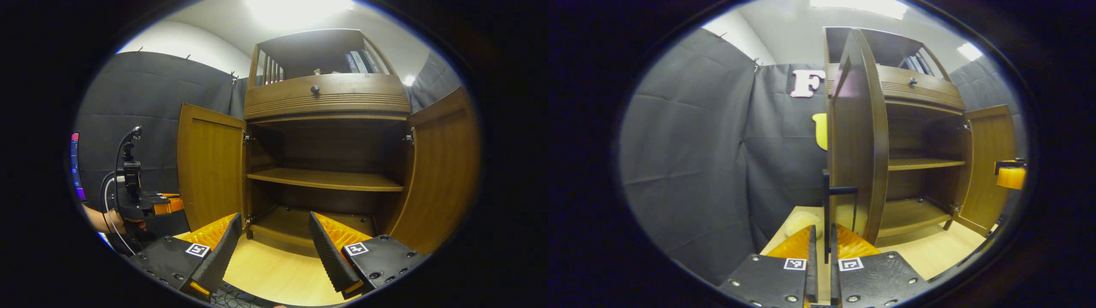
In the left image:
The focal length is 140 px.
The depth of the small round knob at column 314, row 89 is 14 inches.
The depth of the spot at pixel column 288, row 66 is 32 inches.
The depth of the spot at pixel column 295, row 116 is 17 inches.
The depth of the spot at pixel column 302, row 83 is 16 inches.
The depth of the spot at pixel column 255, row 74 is 21 inches.
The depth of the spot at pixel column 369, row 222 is 21 inches.
